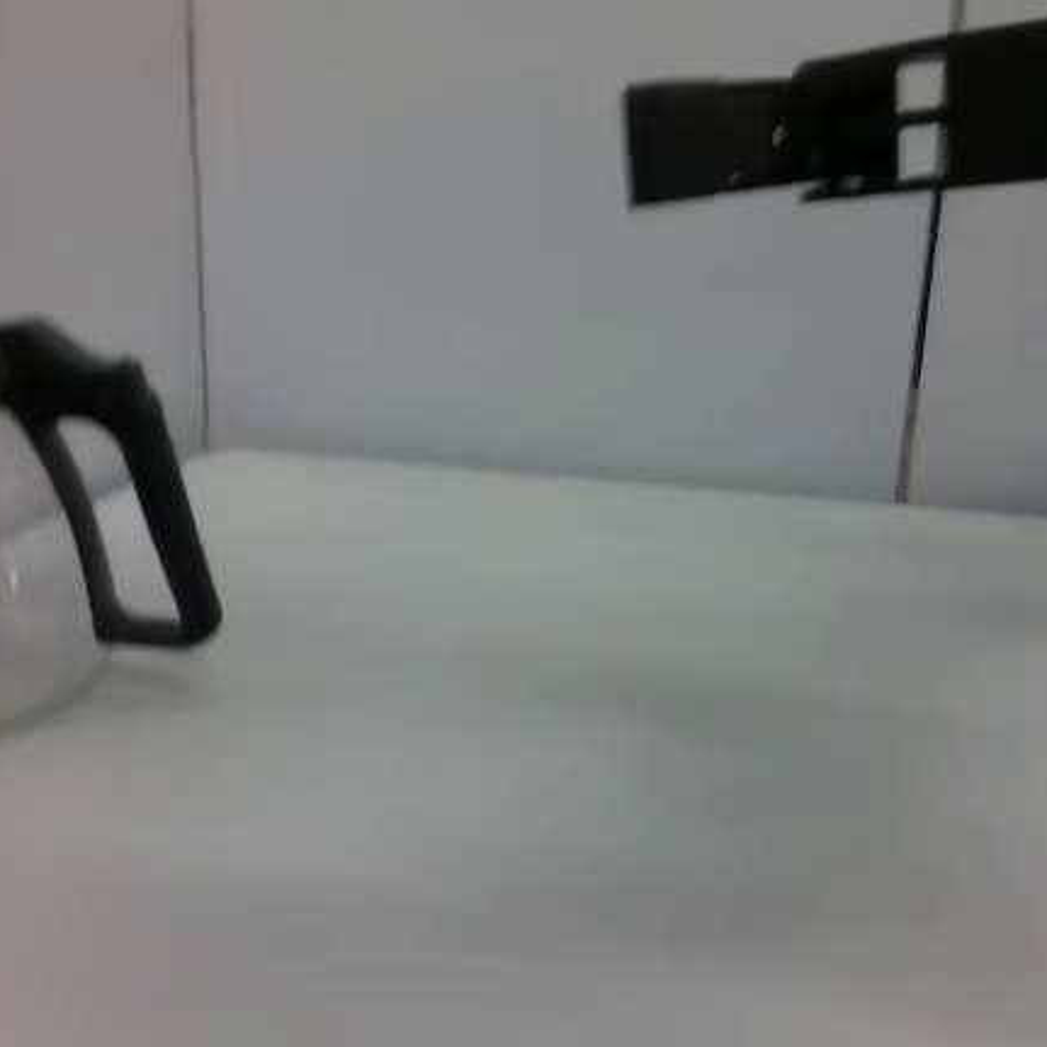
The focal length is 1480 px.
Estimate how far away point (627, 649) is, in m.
0.539
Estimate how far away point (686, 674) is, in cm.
51.8
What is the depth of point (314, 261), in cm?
81.3
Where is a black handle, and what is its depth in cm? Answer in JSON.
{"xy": [57, 382], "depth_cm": 44.1}
